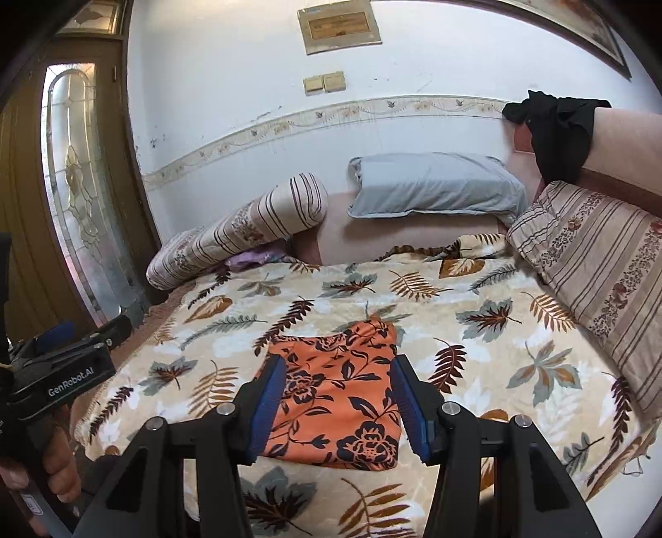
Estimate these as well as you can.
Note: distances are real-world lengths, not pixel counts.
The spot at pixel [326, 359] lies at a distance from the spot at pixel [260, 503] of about 26 centimeters.
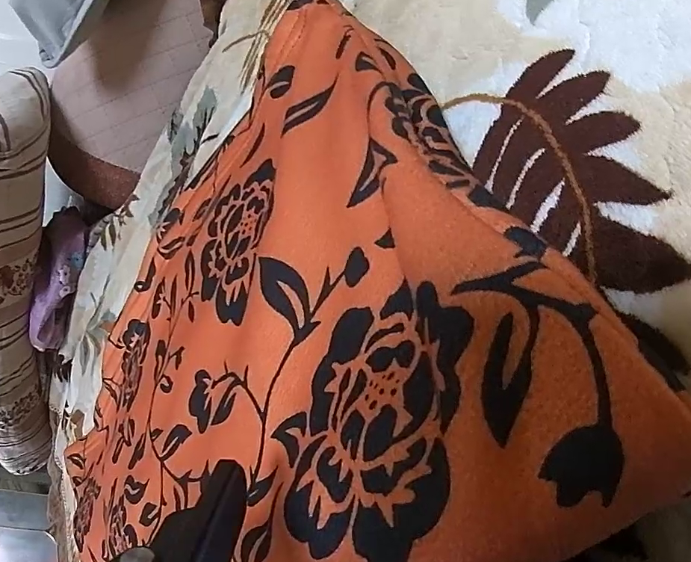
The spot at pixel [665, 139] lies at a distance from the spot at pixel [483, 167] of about 6 centimeters.
